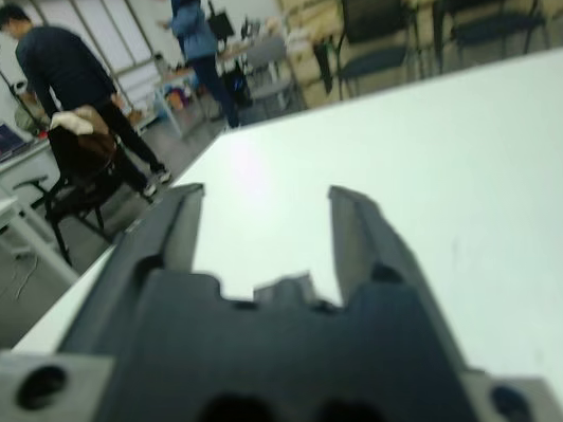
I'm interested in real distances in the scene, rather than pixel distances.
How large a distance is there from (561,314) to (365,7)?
2.482m

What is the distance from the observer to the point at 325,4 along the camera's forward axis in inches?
98.98

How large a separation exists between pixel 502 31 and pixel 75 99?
2650 mm

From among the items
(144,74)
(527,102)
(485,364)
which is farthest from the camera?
(144,74)

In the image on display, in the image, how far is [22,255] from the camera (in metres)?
2.410

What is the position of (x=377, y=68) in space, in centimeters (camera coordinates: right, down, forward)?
(61.7, -92.4, 208.0)

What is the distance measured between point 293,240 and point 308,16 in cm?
278.6

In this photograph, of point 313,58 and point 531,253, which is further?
point 313,58

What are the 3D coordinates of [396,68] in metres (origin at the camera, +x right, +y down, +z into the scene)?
(0.797, -0.994, 2.244)

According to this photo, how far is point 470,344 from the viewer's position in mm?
210

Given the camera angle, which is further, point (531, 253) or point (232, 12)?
point (232, 12)

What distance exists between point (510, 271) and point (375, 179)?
0.626 feet

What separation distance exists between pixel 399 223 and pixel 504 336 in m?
0.137

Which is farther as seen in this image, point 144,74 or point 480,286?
point 144,74

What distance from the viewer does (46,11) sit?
143.58 inches

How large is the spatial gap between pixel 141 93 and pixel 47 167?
8.479 ft

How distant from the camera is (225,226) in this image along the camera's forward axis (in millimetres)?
439

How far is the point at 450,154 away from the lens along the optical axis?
15.32 inches

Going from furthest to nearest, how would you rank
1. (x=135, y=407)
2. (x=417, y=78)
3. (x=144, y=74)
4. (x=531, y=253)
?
(x=144, y=74) → (x=417, y=78) → (x=531, y=253) → (x=135, y=407)

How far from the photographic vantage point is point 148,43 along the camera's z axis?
4858 mm

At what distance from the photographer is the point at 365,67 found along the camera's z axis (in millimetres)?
2108

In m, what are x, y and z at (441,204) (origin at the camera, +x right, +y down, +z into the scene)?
(0.162, -0.006, 0.324)

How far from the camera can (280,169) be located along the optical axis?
0.519 metres
